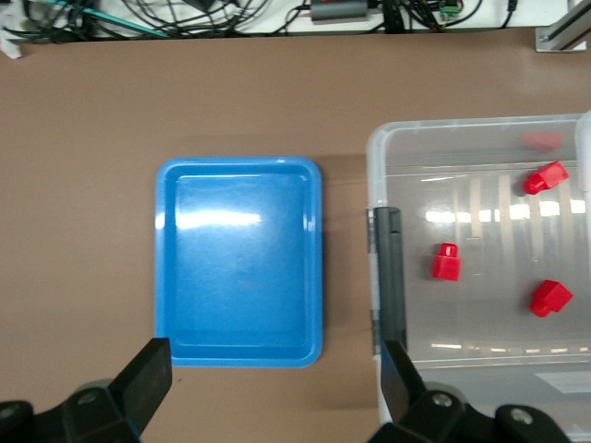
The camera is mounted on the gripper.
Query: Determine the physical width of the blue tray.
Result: 26.8 cm
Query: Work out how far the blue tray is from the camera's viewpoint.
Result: 59.4 cm
